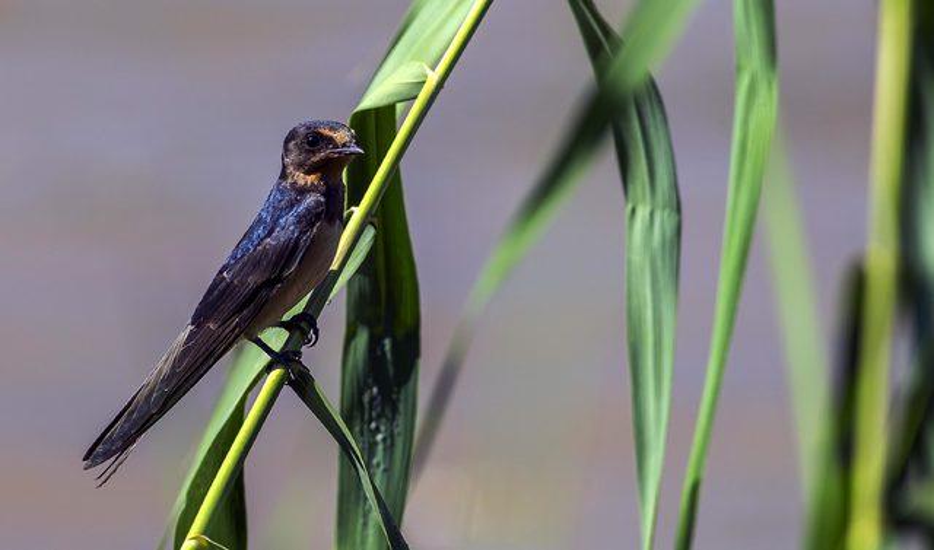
Q: 60 millimeters of clearance, enough for the perched bird?
A: Yep
Q: Work out how far the perched bird is from the camera's viewpoint. Answer in mm. Roughly is fine.
A: ~850 millimeters
Q: Tell me the actual length of the perched bird. Answer in mm. Roughly is fine.
A: ~155 millimeters
